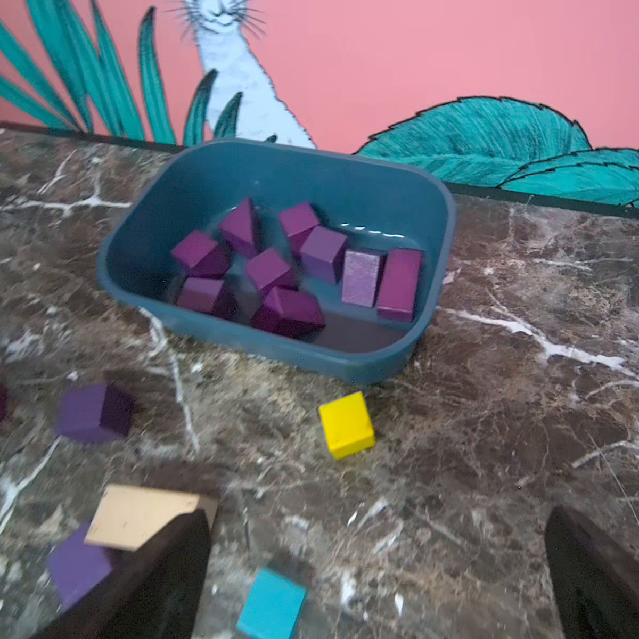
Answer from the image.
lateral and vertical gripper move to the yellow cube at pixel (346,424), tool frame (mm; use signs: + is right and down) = [-17, 65]
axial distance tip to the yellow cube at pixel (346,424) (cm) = 11.6
